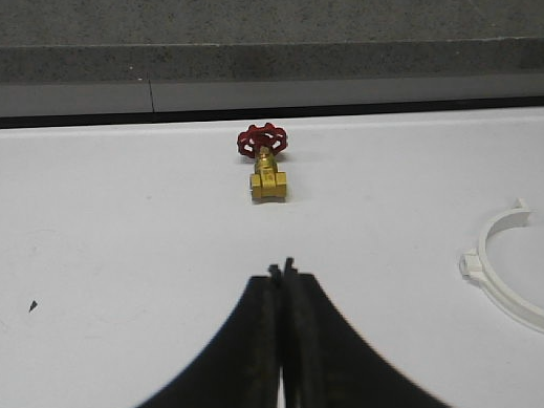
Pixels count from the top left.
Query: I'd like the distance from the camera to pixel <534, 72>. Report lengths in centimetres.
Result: 59.7 centimetres
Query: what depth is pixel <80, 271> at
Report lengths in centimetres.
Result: 43.6 centimetres
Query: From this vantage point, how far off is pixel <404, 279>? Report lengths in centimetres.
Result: 43.9 centimetres
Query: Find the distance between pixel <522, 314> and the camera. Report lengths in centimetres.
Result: 40.7 centimetres
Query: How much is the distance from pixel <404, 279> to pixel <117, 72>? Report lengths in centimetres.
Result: 35.0 centimetres
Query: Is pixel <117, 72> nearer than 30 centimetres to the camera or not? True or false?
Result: False
